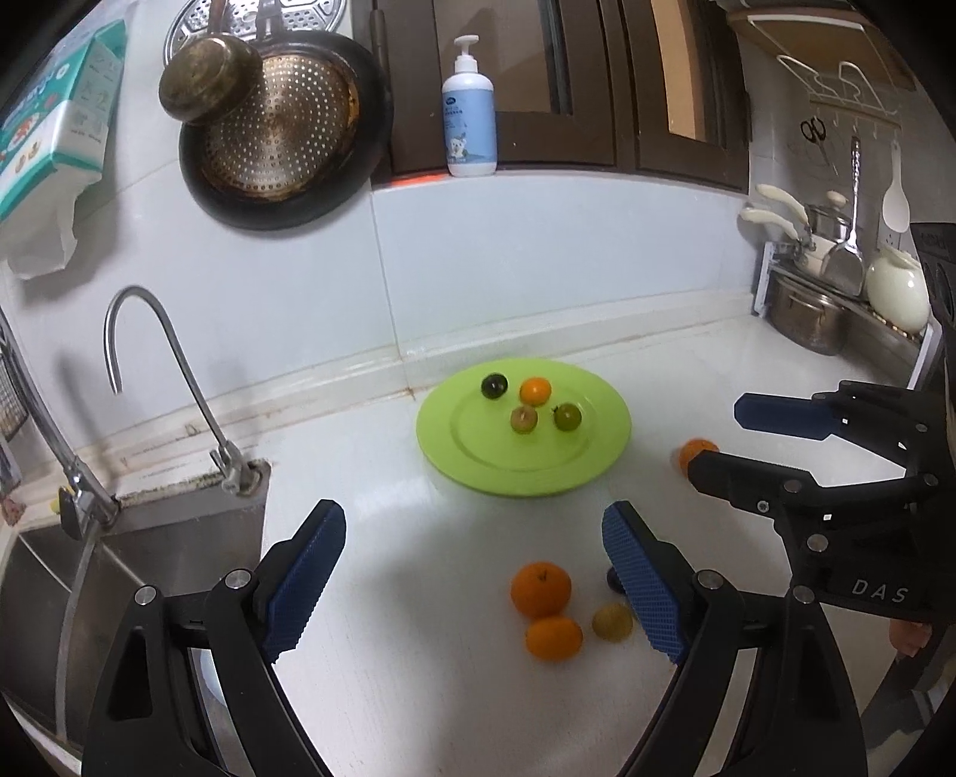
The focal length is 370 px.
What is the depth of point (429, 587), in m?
0.24
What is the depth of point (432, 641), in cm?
20.9
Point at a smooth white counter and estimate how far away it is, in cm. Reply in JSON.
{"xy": [418, 597], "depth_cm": 23.7}
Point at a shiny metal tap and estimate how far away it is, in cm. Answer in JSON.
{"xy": [184, 369], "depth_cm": 26.7}
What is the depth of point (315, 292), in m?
0.36
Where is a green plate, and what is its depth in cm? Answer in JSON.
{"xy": [597, 459], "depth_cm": 31.3}
